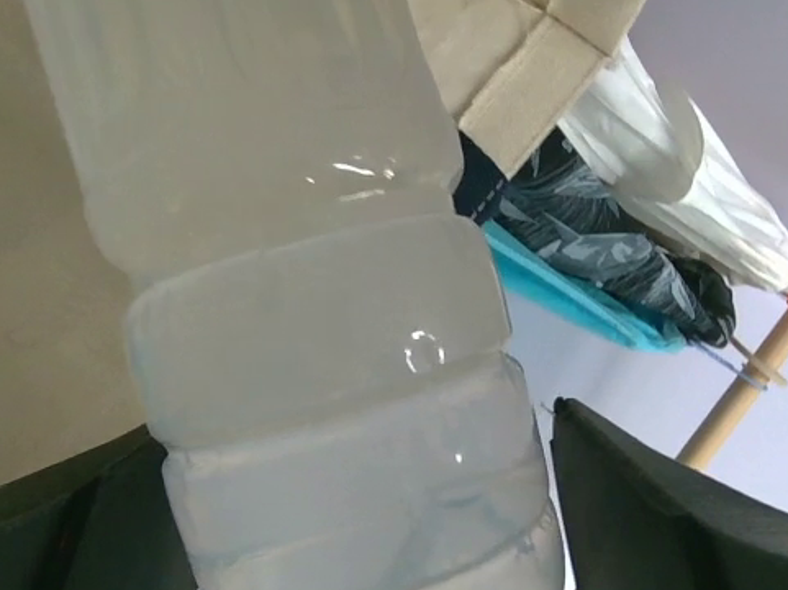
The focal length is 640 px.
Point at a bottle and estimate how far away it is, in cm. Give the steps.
Pixel: (261, 136)
Edge pixels: (130, 355), (487, 251)
Apparent size = √((487 - 130)² + (355 - 251)²) = 372 px
True size ≈ 5.6 cm
Depth = focal length · true size / apparent size = 640 · 5.6 / 372 = 9.6 cm
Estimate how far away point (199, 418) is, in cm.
9.0
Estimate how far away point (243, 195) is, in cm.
9.3
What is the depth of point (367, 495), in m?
0.089
